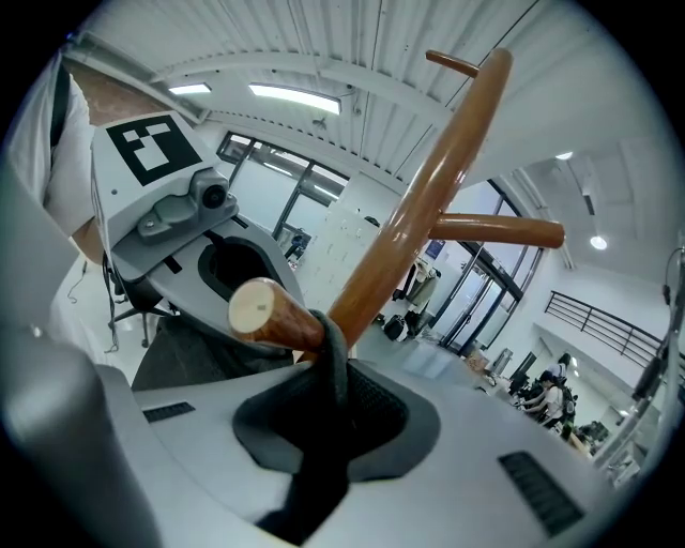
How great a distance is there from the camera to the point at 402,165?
2.211 meters

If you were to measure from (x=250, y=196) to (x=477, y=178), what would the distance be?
13.595 ft

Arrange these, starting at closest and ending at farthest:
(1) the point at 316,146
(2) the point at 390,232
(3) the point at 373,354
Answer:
(2) the point at 390,232 → (3) the point at 373,354 → (1) the point at 316,146

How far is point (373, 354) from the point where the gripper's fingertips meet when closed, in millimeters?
2362

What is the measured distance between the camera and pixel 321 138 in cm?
254.0

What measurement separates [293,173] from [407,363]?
430.8 centimetres

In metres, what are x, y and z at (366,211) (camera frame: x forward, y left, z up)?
(2.923, -0.455, 1.304)

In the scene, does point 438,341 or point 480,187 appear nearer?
point 480,187

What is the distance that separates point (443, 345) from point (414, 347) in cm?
146.7

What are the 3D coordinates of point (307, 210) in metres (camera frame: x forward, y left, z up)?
(3.298, 0.754, 1.505)

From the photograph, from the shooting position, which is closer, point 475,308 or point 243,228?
point 243,228

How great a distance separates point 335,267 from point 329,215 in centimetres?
91.2

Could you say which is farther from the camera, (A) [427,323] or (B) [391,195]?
(A) [427,323]

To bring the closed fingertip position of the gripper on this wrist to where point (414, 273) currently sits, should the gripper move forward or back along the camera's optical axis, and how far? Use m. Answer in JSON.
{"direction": "forward", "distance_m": 2.577}

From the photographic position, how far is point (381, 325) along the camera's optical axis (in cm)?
307.2

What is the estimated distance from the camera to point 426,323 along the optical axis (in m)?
3.497

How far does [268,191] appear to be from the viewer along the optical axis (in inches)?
126.17

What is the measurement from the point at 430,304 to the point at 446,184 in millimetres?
3910

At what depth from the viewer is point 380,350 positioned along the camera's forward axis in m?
2.383

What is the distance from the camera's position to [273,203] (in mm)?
3269

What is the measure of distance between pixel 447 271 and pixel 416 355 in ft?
6.398

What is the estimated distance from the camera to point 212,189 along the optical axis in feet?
0.297

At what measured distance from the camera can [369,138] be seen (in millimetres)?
1959

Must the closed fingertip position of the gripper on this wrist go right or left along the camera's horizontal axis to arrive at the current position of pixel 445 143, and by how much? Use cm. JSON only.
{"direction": "right", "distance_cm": 8.2}

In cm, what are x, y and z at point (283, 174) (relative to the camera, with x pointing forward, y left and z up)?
(311.5, 132.2, 233.5)

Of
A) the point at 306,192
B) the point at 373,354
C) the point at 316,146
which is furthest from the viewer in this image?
the point at 306,192

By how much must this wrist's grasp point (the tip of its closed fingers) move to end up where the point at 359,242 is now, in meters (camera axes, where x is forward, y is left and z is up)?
(2.638, -0.291, 0.701)
